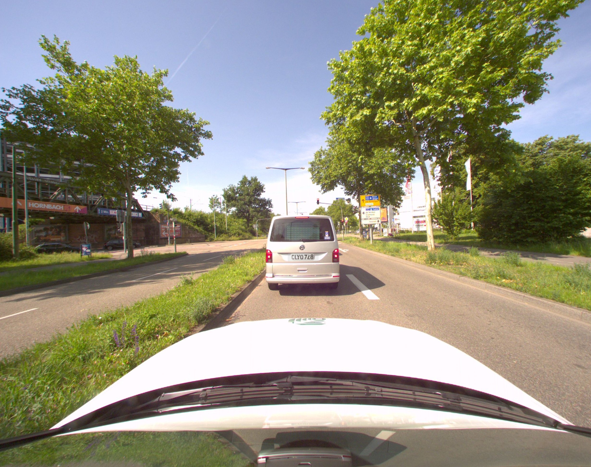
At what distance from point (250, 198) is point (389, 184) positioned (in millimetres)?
61823

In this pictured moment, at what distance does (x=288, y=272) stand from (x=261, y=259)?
489cm

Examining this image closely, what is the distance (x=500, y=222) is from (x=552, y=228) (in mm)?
3404

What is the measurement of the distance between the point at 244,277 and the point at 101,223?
49.3 m

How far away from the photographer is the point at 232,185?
7833 cm

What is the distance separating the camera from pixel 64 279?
31.5 ft

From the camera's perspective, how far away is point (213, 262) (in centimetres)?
1303

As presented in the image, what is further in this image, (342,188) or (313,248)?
(342,188)

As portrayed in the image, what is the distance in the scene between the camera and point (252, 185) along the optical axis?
260 feet

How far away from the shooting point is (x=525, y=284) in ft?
16.9

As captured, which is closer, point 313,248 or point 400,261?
point 313,248

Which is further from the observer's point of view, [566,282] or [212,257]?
[212,257]

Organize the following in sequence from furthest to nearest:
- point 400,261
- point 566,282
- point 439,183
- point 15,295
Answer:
point 439,183
point 400,261
point 15,295
point 566,282

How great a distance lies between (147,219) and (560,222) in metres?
54.6

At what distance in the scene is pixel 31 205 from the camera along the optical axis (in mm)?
26870

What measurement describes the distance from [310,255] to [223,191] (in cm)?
7944

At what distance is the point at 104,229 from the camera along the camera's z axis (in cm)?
4158

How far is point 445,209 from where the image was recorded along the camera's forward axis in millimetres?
22641

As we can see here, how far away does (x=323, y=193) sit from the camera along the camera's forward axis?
25.8m

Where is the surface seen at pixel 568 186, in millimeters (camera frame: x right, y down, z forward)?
(14892, -2509, 12084)

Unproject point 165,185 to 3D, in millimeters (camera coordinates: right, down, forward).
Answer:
(-11262, -4107, 20495)

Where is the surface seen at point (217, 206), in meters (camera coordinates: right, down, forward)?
(-21.08, -7.26, 63.88)

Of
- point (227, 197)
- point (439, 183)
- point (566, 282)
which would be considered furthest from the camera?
point (227, 197)
